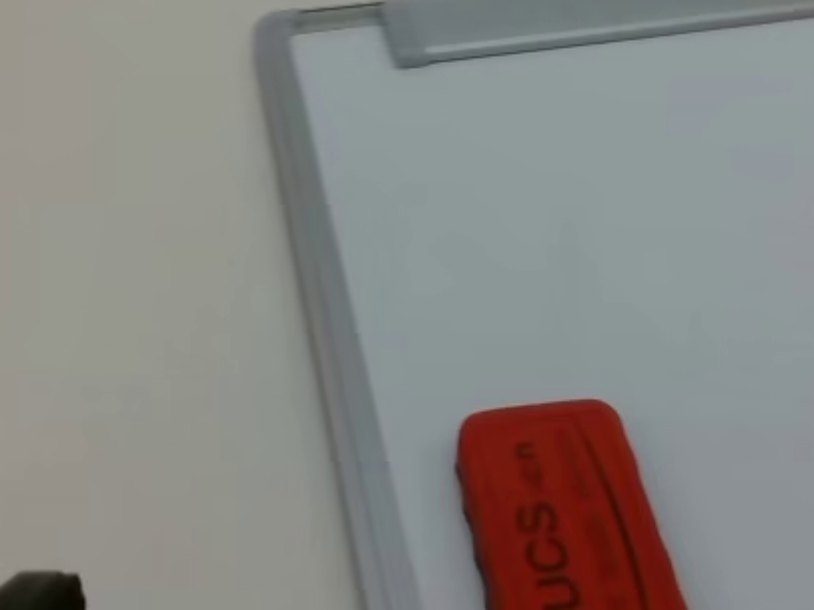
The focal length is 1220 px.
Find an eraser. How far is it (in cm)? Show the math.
Location: (580, 572)
Endpoints: (486, 593), (665, 550)
Span in pixels = √((665 − 486)² + (593 − 550)²) = 184 px
True span ≈ 5.8 cm
Distance = focal length × true span / span in pixels = 1220 × 5.8 / 184 = 38.5 cm
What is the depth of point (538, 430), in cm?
41.4
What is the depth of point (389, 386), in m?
0.454
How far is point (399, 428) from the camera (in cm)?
44.1
